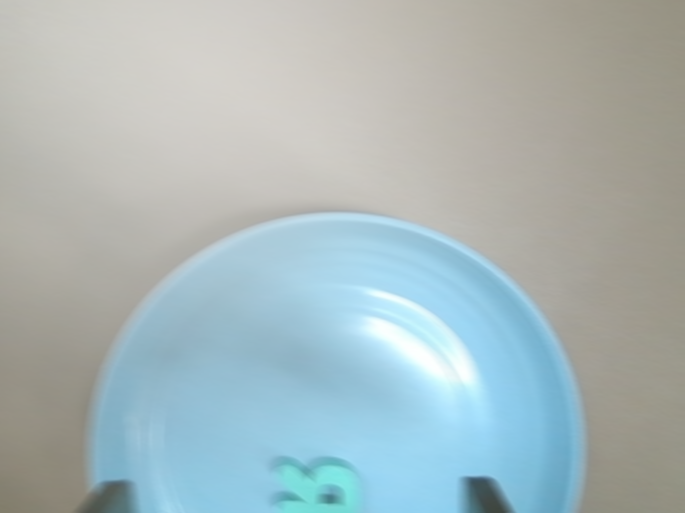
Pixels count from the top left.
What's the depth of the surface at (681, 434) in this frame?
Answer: 9.9 in
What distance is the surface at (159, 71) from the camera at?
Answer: 9.1 in
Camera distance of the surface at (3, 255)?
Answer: 9.1 in
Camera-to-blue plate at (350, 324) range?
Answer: 9.3 in
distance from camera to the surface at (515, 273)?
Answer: 9.6 in
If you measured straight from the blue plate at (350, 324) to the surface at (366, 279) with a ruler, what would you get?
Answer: 0.8 in
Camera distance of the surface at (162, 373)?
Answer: 8.9 in
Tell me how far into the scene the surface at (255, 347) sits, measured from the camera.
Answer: 9.2 in
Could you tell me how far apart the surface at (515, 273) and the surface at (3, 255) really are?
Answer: 8.5 in
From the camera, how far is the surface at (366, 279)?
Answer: 9.2 in
